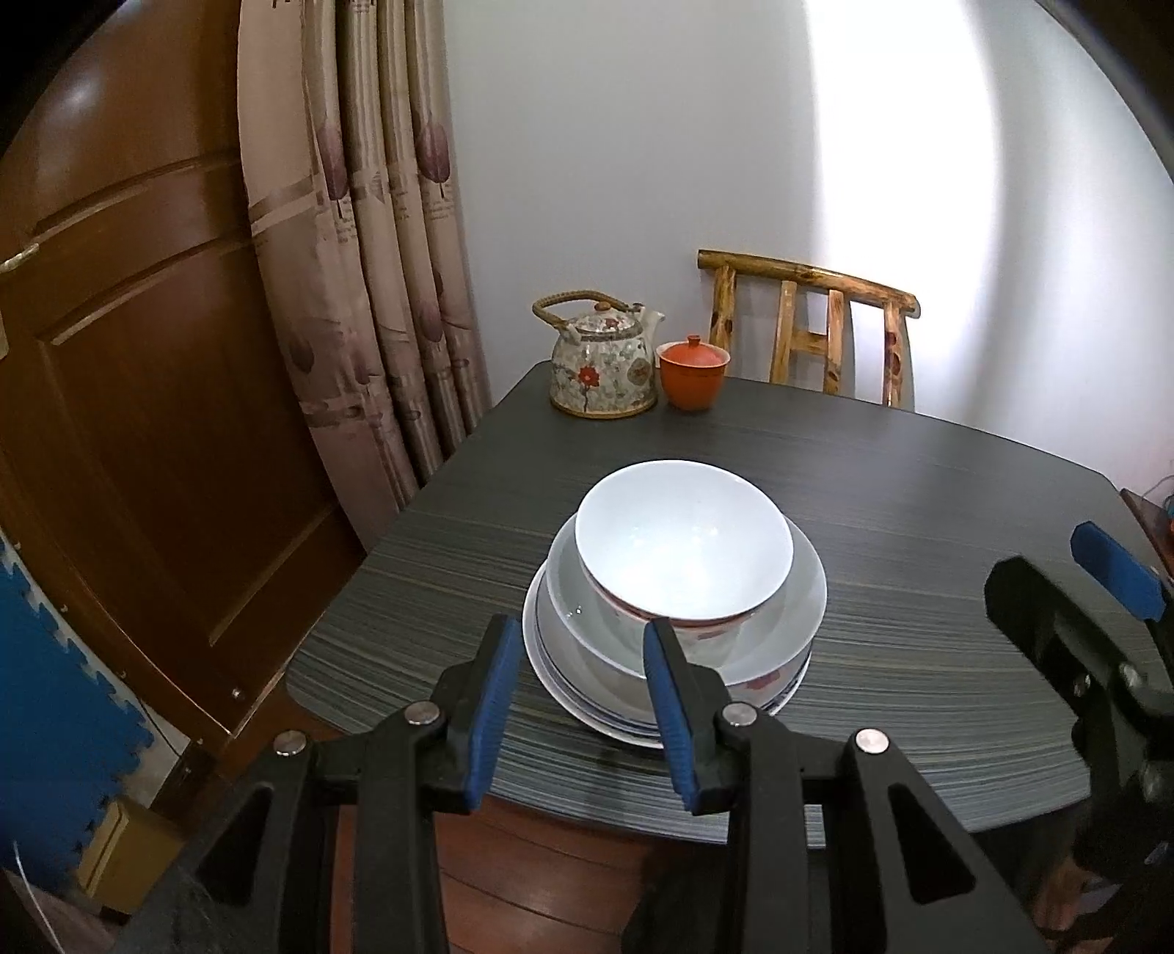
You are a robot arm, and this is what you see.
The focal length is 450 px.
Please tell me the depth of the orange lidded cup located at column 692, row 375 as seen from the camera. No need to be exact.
roughly 49 cm

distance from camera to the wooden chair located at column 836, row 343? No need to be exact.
roughly 65 cm

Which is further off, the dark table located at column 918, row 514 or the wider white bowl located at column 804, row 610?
the dark table

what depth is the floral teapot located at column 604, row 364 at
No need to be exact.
roughly 49 cm

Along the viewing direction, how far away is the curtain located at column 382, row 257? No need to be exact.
roughly 65 cm

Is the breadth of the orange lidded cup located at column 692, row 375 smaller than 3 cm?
no

